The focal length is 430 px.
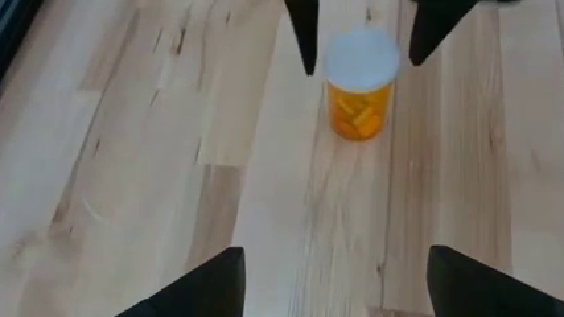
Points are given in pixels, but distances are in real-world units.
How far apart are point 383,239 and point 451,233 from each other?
0.139ft

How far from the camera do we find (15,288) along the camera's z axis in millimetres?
281

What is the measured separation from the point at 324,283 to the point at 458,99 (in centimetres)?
16.4

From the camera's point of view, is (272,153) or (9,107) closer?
(272,153)

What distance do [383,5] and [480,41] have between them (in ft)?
0.271

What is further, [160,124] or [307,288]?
[160,124]

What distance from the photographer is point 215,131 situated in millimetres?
320

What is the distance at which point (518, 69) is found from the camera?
312mm

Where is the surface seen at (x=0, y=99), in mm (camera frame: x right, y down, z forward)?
(-229, -47, 362)

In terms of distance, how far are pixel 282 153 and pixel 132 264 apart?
0.124 metres

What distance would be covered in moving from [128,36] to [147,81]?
0.180 feet

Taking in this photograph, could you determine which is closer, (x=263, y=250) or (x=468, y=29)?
(x=263, y=250)

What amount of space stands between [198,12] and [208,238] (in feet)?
0.675

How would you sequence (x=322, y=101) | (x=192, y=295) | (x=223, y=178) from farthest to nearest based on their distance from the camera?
(x=322, y=101), (x=223, y=178), (x=192, y=295)

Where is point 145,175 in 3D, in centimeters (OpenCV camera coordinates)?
(-9.7, 1.2, 31.0)

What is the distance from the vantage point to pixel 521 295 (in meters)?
0.072

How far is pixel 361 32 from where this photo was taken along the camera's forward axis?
0.857ft

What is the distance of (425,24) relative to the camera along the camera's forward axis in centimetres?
23.9

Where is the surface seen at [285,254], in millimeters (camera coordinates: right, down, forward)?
(3, 61, 269)

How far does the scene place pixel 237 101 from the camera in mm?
331

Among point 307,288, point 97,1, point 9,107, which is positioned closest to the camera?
point 307,288

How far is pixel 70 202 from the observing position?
0.307 m

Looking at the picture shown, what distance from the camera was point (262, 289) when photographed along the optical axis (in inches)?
10.23
